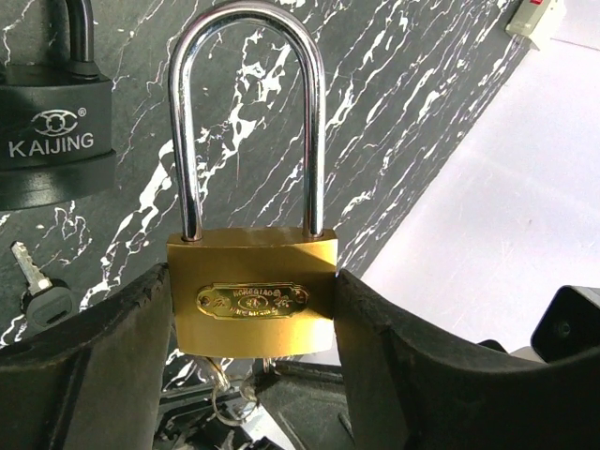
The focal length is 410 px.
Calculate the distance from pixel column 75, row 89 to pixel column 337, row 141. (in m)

0.26 metres

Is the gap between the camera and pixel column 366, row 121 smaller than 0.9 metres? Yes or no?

yes

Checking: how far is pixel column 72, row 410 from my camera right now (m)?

0.07 metres

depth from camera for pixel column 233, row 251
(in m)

0.13 metres

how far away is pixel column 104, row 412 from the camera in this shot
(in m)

0.08 metres

